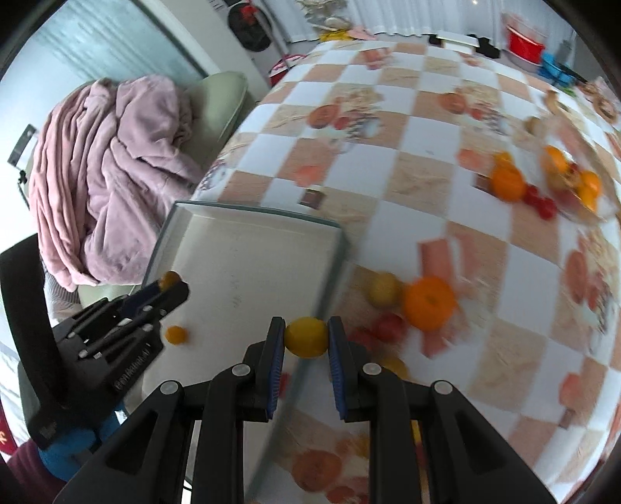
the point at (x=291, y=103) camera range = 29.6 centimeters
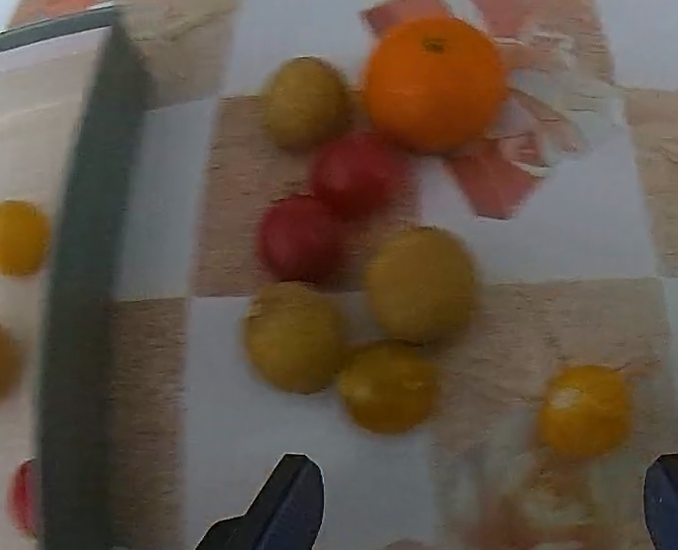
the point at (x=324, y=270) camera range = 14.2 centimeters
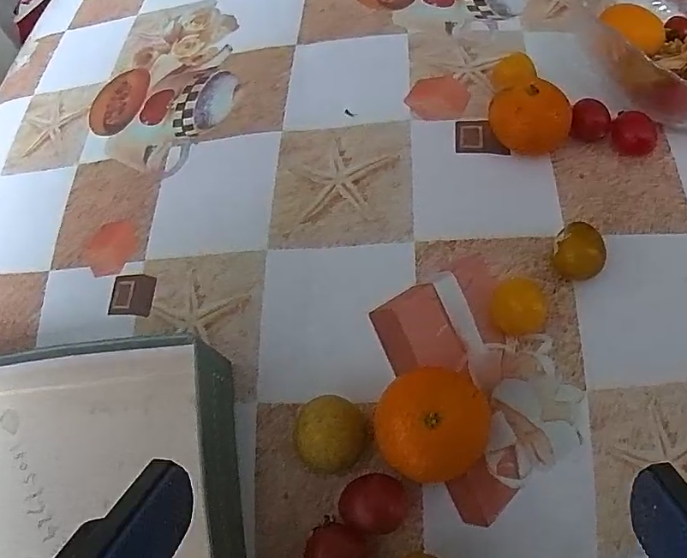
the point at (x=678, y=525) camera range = 7.3 centimeters
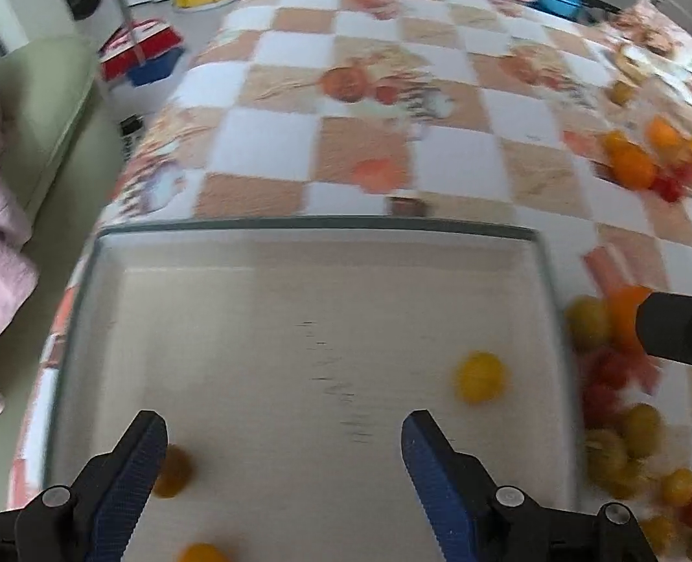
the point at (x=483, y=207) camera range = 22.8 centimeters
